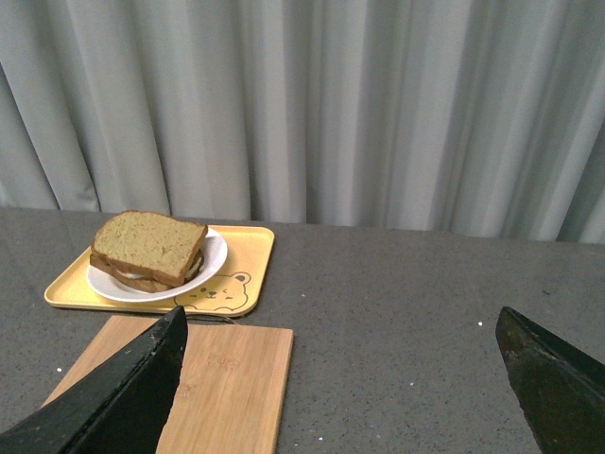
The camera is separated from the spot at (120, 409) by 2.7 in.
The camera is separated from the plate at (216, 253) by 22.5 in.
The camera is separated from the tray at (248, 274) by 23.2 in.
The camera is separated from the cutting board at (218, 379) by 15.4 in.
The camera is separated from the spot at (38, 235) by 27.5 in.
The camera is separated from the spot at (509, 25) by 22.0 in.
